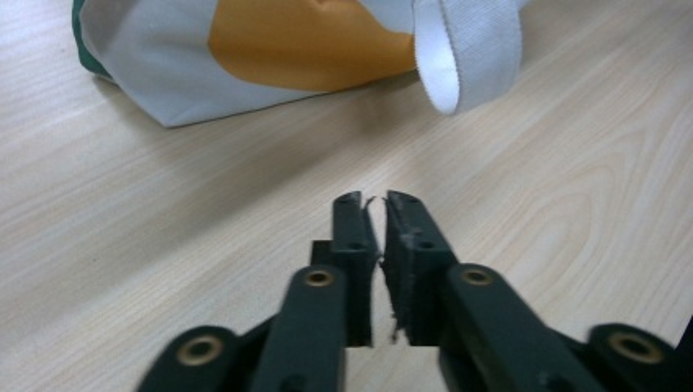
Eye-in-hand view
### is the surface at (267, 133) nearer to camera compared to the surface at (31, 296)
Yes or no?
No

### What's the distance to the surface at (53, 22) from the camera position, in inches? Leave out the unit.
8.8

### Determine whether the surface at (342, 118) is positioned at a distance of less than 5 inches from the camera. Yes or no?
No

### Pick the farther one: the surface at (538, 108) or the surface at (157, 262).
surface at (538, 108)

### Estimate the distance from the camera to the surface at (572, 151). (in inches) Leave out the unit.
8.0

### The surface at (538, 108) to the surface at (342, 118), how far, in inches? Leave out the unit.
4.9

